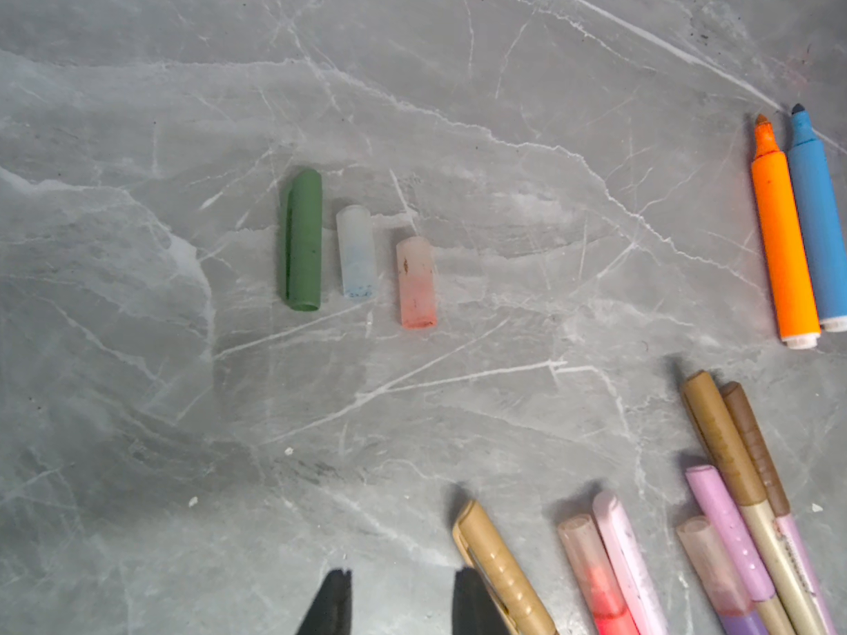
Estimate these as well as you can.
Prompt: If the green cap located at <301, 211> is struck on the side facing away from the translucent reddish cap located at <581, 539>, which way does it get knocked from the camera's view, right or left?
(1) left (2) right
Response: (2)

Prompt: If a robot correctly reported which side of the green cap located at <301, 211> the translucent reddish cap located at <581, 539> is on, what did it report, left or right?
(1) left (2) right
Response: (2)

Prompt: After applying np.flipud to the image, which would appear higher, the green cap located at <301, 211> or the translucent reddish cap located at <581, 539>?
(1) the green cap (2) the translucent reddish cap
Response: (2)

Prompt: In top-left-origin pixel coordinates, would checking whether the y of the translucent reddish cap located at <581, 539> is below the y of the green cap located at <301, 211> numerically return true?
(1) no (2) yes
Response: (1)

